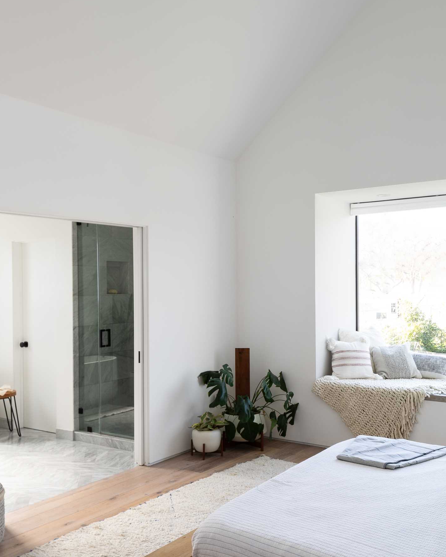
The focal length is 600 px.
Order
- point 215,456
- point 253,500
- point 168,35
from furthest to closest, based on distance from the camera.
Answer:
1. point 215,456
2. point 168,35
3. point 253,500

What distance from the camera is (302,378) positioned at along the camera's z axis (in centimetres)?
516

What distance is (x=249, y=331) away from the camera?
18.0 ft

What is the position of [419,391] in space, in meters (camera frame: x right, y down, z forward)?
(1.50, 0.86, 4.53)

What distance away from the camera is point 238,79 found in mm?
4669

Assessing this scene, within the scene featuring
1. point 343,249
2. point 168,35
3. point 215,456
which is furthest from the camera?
point 343,249

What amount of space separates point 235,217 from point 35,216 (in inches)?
86.8

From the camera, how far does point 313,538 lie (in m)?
2.20

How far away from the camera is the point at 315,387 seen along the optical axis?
5019mm

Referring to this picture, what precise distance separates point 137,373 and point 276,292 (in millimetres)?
1457

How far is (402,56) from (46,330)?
150 inches

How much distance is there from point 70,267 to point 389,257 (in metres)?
2.90

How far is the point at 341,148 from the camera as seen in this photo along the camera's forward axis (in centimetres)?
492

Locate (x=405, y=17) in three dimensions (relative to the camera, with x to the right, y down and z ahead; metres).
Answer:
(1.39, -1.99, 4.61)

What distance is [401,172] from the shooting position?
4613 mm

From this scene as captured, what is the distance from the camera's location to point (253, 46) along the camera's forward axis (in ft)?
14.6

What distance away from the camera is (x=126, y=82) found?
4.03 m

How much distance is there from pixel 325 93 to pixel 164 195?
160cm

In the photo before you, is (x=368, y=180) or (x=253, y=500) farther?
(x=368, y=180)

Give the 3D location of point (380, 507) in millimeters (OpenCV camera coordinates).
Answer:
(654, 951, 2450)

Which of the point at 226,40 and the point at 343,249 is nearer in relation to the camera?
the point at 226,40

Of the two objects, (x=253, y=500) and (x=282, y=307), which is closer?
(x=253, y=500)

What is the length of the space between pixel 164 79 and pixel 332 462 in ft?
9.05
